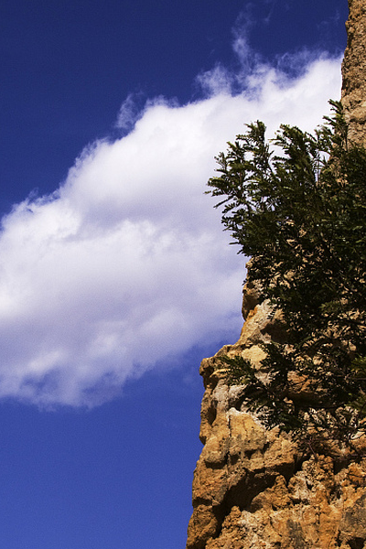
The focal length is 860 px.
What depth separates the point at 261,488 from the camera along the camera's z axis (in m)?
11.0

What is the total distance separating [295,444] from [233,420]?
112cm

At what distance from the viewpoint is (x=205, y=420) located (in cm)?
1231

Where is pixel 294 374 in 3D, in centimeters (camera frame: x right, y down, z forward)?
(142, 129, 1114)

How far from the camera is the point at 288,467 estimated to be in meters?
10.9

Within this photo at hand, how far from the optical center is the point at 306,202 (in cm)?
833

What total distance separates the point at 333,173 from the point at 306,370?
7.59ft

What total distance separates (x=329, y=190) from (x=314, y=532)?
4233 millimetres

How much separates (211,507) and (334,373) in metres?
3.67

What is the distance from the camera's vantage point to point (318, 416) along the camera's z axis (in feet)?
30.1

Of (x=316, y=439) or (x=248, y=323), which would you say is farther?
(x=248, y=323)

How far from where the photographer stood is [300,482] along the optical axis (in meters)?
10.7

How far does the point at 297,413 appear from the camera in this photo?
8.86 meters

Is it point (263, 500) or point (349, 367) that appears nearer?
point (349, 367)

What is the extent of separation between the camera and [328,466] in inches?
418

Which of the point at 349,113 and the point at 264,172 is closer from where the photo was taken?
the point at 264,172

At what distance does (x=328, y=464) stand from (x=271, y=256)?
330 cm

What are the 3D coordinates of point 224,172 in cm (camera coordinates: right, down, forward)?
(41, -103, 885)

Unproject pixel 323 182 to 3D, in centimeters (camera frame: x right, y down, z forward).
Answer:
(135, -88, 855)

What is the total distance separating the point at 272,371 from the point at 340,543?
219cm

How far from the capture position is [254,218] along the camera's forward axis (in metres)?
8.64
